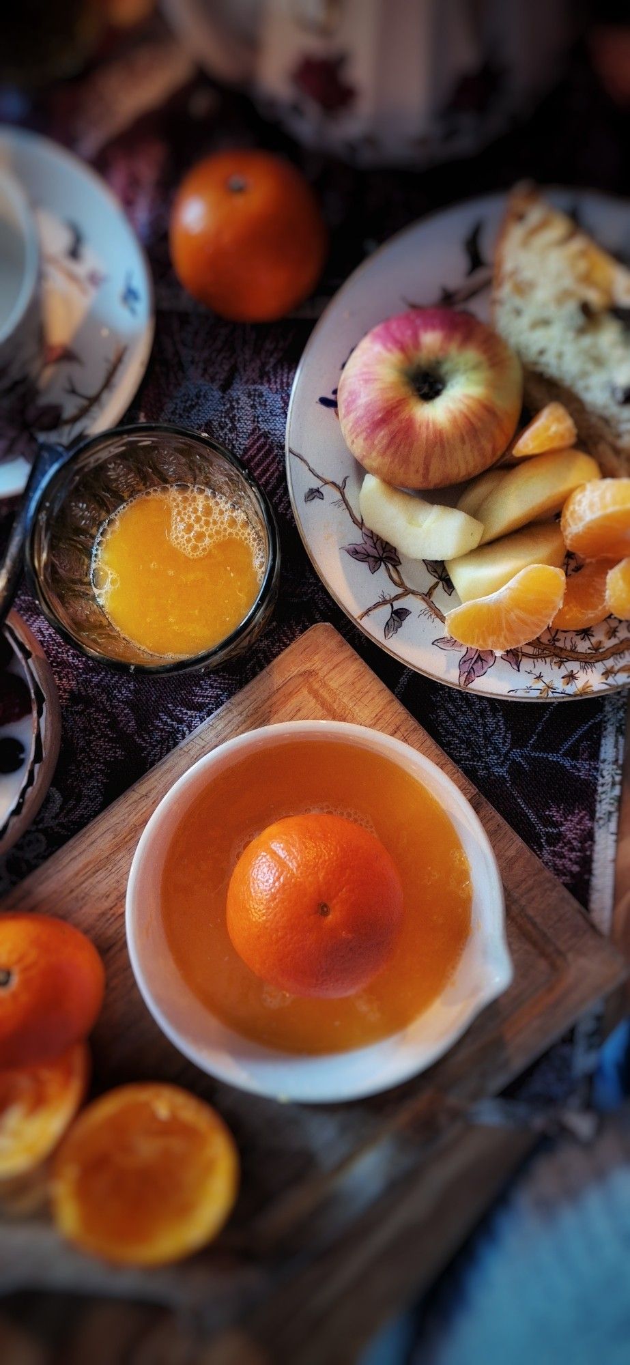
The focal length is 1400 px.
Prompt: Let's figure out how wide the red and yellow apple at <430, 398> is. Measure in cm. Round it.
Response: 7 cm

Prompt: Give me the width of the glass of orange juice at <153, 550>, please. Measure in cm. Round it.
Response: 9 cm

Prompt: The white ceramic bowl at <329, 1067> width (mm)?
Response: 131 mm

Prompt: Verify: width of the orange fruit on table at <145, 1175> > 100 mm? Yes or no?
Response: no

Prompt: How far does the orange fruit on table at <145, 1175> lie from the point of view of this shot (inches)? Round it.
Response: 18 in

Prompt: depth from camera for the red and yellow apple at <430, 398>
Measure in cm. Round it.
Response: 50 cm

